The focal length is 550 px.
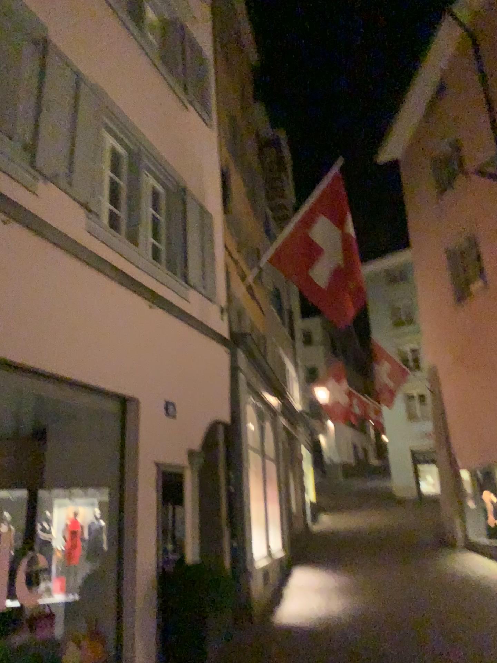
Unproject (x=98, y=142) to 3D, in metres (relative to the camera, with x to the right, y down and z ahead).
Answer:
(-1.32, -1.62, 4.89)

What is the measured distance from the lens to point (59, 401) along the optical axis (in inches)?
168

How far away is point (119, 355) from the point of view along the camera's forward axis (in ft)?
15.6

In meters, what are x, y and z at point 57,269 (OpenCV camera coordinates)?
(-1.44, -0.42, 4.16)

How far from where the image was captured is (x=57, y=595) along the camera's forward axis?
395 centimetres

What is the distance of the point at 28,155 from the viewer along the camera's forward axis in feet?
13.3

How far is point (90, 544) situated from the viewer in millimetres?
4500

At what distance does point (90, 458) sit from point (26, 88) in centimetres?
297

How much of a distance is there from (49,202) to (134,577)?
305cm

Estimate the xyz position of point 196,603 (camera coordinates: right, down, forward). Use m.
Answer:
(-0.42, 2.30, 4.54)

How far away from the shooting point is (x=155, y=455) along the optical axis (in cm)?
493

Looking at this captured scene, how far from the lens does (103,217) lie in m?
4.84

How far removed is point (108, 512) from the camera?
470 cm

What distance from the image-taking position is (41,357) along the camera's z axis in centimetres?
387
